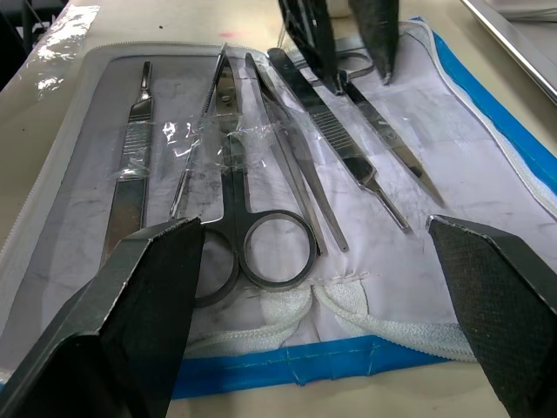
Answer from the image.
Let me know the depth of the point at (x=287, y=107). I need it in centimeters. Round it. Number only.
15
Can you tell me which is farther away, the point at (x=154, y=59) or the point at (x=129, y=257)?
point at (x=154, y=59)
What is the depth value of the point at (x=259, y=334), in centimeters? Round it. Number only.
8
